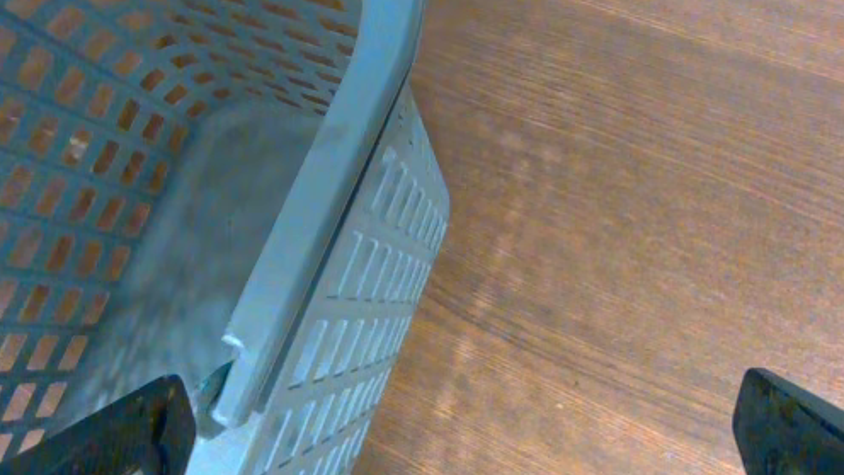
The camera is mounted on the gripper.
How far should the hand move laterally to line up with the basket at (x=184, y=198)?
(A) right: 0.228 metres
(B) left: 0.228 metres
B
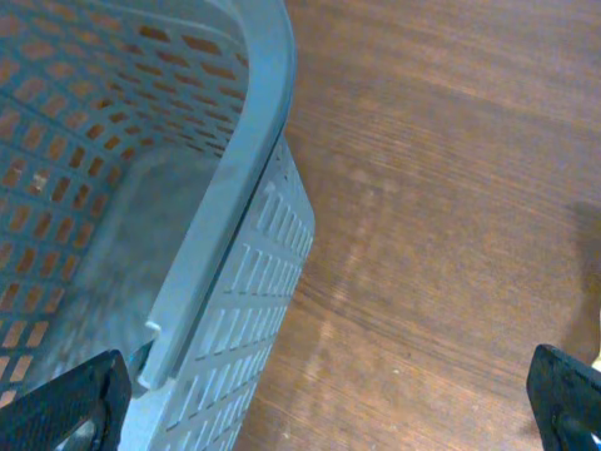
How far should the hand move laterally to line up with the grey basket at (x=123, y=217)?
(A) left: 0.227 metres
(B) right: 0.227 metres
A
